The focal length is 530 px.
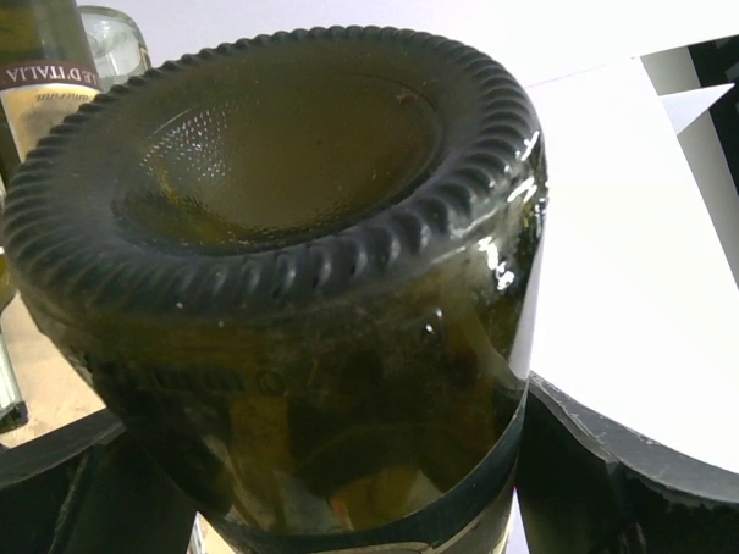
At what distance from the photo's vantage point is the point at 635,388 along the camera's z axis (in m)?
0.864

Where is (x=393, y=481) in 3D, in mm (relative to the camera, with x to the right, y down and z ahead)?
(4, 29, 75)

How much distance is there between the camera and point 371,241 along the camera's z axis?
0.058 m

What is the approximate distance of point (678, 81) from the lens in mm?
2154

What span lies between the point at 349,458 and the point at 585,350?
901 millimetres

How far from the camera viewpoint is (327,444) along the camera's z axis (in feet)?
0.219

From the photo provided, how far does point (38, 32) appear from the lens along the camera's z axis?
0.342 m

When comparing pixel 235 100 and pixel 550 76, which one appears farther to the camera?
pixel 550 76

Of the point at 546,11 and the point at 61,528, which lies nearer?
the point at 61,528

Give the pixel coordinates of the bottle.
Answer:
(279, 231)

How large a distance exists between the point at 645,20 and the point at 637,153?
215 mm

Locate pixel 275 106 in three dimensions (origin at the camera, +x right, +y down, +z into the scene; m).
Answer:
(-0.016, -0.029, 0.092)

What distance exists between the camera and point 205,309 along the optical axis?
56mm

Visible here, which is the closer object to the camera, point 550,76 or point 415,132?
point 415,132

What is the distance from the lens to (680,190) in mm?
892

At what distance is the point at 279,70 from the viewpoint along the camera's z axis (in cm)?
9.4

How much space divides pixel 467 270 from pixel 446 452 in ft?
0.102
